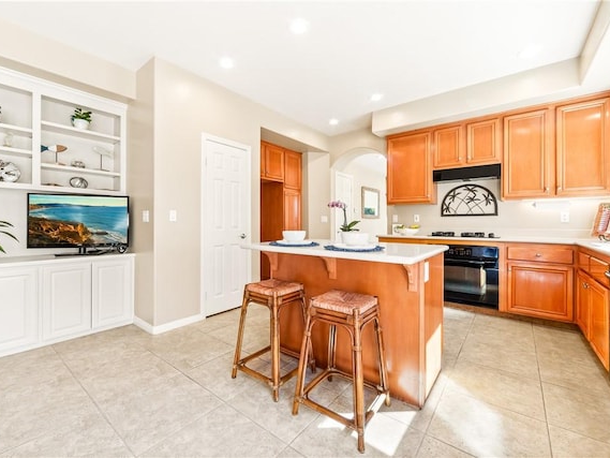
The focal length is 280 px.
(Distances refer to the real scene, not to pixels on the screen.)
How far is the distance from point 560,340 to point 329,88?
3.63m

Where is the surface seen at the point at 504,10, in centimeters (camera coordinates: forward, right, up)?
(229, 157, 173)

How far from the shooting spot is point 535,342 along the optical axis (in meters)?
2.71

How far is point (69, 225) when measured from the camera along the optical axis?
109 inches

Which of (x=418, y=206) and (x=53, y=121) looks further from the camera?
(x=418, y=206)

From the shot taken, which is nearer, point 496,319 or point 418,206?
point 496,319

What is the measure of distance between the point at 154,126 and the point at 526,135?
13.9 feet

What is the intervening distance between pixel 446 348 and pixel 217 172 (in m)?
3.07

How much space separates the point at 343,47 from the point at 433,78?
1287 mm

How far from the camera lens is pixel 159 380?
1980 millimetres

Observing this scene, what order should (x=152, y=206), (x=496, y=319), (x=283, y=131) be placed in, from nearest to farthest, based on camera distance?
(x=152, y=206) → (x=496, y=319) → (x=283, y=131)

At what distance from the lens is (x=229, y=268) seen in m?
3.61

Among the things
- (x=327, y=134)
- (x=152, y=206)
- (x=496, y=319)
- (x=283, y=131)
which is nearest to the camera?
(x=152, y=206)

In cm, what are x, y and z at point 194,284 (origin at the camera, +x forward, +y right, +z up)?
(318, -127, -64)

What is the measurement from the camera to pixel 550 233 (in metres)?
3.56

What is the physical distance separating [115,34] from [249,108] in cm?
165

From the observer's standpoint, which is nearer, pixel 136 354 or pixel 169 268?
pixel 136 354

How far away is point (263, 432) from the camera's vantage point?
150cm

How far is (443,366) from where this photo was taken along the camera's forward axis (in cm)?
224

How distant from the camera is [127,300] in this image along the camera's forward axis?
3.06 m

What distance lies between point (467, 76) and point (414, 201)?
65.6 inches

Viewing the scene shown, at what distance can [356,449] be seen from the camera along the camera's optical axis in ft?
4.61

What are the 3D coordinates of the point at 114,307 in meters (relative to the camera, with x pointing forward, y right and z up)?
(2.96, -2.07, -0.85)
